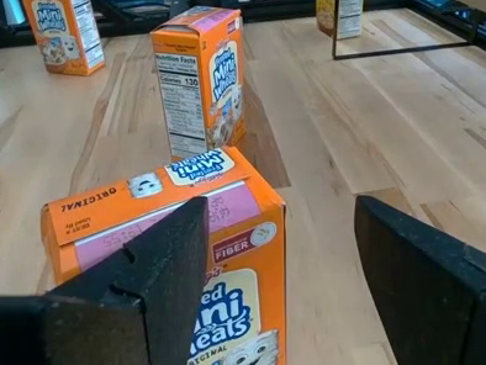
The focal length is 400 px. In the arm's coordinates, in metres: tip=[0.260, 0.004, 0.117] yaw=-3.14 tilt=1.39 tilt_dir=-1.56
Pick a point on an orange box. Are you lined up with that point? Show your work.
Orange box: at (249, 265)
Where the gripper would land if lowered vertically: below the picture
Error right in the picture ≈ -0.012 m
Error up in the picture ≈ 0.011 m
Picture right, in the arm's axes = (cos(yaw), sin(yaw)) = (cos(-3.14), sin(-3.14)) = (-1.000, -0.002)
Picture up, in the arm's axes = (-sin(yaw), cos(yaw)) = (0.002, -1.000)
Move = error right × picture right + error up × picture up = -0.012 × (-1.000, -0.002) + 0.011 × (0.002, -1.000) = (0.012, -0.011) m
New position = tip + move = (0.260, 0.004) + (0.012, -0.011) = (0.272, -0.007) m
Distance to move = √(0.012² + (-0.011)²) = 0.016 m
Lined up (within 0.02 m)? 0.016 < 0.02, so yes
